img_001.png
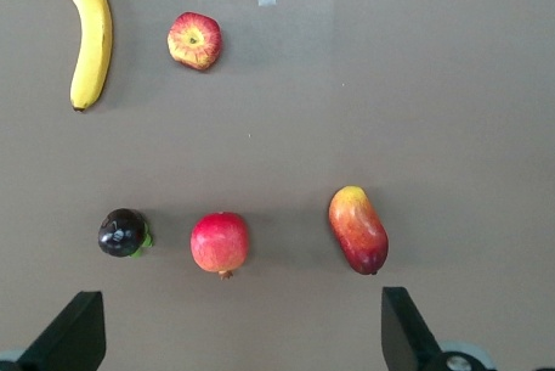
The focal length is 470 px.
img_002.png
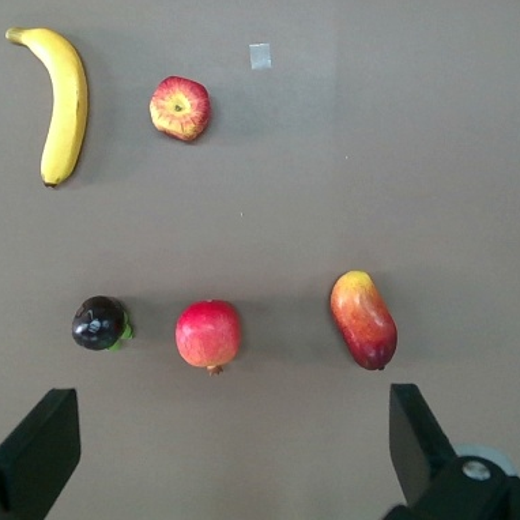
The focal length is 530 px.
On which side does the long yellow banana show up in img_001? Left.
